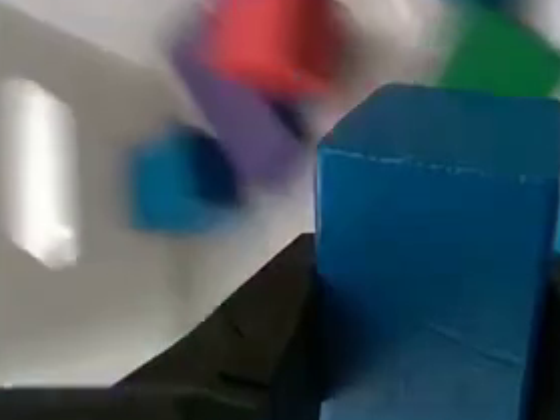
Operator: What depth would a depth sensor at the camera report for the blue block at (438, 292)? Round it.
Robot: 3 inches
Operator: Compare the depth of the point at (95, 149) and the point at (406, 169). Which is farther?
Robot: The point at (95, 149)
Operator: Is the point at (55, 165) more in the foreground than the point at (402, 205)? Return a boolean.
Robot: False
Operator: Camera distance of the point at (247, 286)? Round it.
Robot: 3 inches
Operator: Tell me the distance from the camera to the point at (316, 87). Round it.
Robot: 7 inches
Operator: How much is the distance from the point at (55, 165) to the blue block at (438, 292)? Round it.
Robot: 7 inches
